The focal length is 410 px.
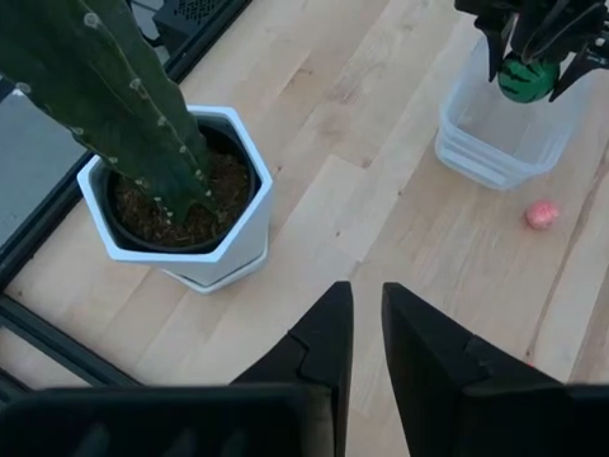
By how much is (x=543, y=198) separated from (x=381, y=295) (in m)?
0.219

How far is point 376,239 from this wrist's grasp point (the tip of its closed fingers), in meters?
0.334

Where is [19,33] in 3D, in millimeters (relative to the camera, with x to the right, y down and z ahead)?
(-100, -69, 151)

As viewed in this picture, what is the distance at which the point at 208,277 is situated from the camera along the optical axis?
14.55 inches

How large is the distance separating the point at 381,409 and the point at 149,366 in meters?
0.226

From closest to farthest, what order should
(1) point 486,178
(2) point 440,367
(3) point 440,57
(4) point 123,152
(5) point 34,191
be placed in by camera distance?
(2) point 440,367, (4) point 123,152, (1) point 486,178, (3) point 440,57, (5) point 34,191

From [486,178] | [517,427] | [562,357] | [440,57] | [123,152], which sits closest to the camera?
[517,427]

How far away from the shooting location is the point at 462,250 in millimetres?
429

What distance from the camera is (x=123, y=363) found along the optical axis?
40.5cm

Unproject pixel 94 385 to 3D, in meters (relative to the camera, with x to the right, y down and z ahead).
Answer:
(-0.194, 0.145, 0.391)

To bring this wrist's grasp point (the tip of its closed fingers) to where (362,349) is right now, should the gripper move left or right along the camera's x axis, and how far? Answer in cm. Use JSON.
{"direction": "right", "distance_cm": 3.9}

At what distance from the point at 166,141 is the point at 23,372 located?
12.52 inches

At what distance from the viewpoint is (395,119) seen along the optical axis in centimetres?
48.4

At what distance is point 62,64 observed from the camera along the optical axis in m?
0.169

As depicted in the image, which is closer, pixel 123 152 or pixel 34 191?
pixel 123 152

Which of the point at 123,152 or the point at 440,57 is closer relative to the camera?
the point at 123,152

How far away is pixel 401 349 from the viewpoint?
3.34 inches

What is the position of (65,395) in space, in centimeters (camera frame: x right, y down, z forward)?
(-2.1, 1.5, 3.7)

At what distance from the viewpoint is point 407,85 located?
500mm

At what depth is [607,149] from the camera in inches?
18.28

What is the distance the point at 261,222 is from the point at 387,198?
0.166 metres

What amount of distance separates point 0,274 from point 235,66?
0.339 m

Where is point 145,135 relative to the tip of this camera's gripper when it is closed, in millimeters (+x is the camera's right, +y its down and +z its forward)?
(-102, -70, 116)

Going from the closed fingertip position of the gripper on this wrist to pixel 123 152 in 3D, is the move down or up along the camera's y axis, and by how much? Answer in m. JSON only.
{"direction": "up", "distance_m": 0.060}

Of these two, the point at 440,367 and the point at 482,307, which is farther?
the point at 482,307

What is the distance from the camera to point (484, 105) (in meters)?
0.486

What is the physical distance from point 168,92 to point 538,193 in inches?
16.01
